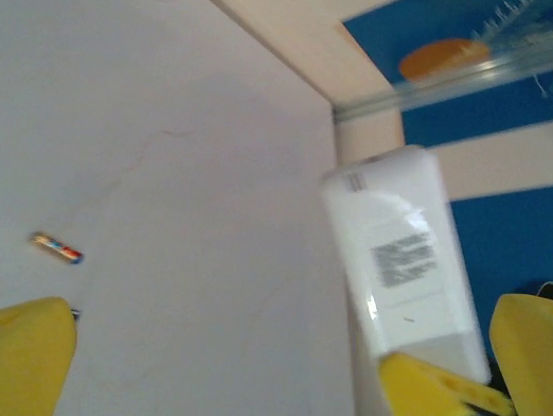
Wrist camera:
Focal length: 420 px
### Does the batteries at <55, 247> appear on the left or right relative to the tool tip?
left

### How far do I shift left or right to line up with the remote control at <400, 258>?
right by 2.2 inches

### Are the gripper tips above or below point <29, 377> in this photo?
above

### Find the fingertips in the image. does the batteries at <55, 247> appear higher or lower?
higher

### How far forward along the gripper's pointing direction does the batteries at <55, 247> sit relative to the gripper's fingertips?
~7.9 inches

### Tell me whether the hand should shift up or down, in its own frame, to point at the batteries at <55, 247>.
down

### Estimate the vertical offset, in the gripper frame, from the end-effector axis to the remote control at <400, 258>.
down by 2.0 inches

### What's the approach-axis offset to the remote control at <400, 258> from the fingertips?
~3.3 inches

